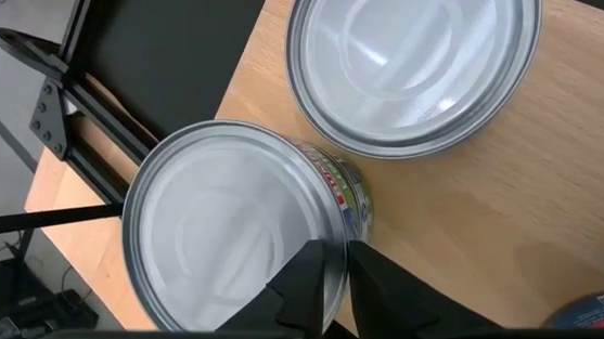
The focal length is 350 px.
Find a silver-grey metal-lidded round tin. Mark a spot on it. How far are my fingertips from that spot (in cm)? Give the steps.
Where the fingertips would meet: at (331, 260), depth ≈ 11.0 cm
Silver-grey metal-lidded round tin: at (408, 66), depth ≈ 12.2 cm
Ahead = object depth − fingertip depth = 12.2 − 11.0 = 1.2 cm
Right of the fingertips ≈ 2.8 cm
Down from the fingertips ≈ -6.5 cm
Total distance = √(ahead² + right² + down²) = √(1.2² + 2.8² + (-6.5)²) = 7.2 cm
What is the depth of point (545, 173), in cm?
16.4
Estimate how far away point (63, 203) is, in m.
0.38
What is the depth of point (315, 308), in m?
0.07
